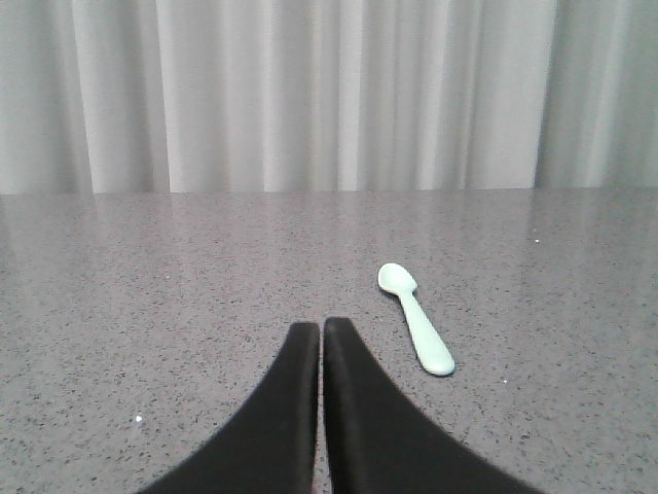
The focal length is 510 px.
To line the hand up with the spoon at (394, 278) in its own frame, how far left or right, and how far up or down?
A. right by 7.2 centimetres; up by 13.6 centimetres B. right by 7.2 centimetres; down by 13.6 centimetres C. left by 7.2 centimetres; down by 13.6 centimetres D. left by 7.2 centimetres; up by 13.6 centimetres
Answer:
B
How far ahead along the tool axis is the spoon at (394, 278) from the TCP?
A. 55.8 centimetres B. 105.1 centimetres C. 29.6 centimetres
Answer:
C
